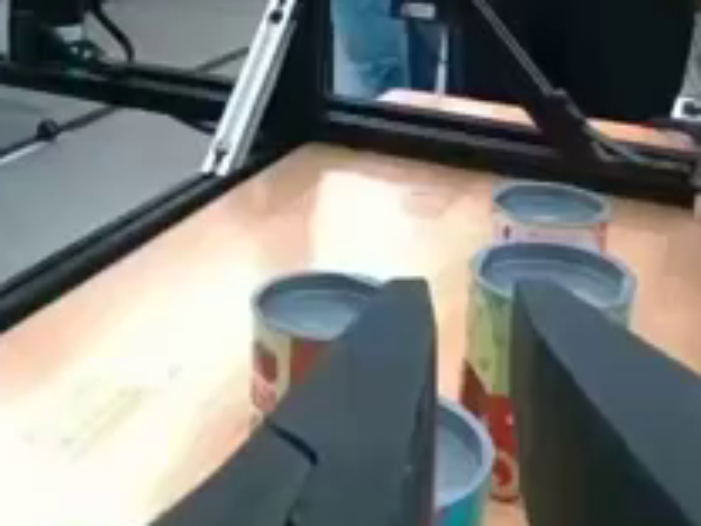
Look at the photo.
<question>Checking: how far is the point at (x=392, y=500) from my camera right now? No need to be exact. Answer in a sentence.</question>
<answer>The distance from the camera to the point at (x=392, y=500) is 0.06 m.</answer>
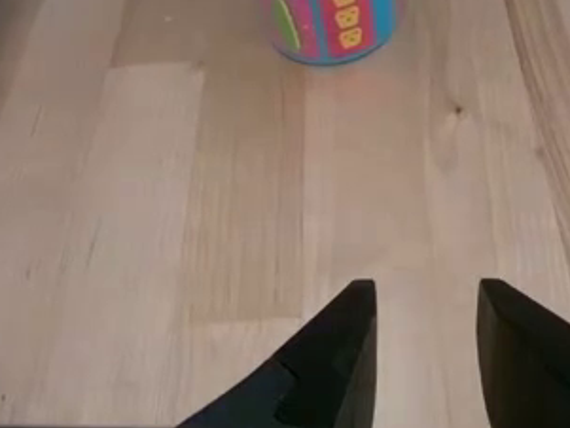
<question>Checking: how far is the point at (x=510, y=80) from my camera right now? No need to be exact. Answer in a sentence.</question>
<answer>The distance from the camera to the point at (x=510, y=80) is 0.25 m.</answer>
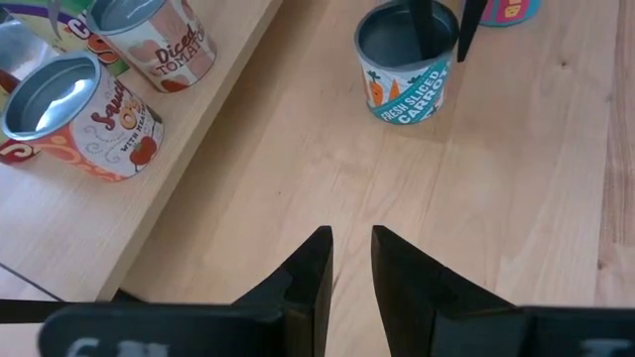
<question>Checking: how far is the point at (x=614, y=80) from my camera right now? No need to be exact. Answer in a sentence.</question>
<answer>The distance from the camera to the point at (x=614, y=80) is 0.22 m.</answer>
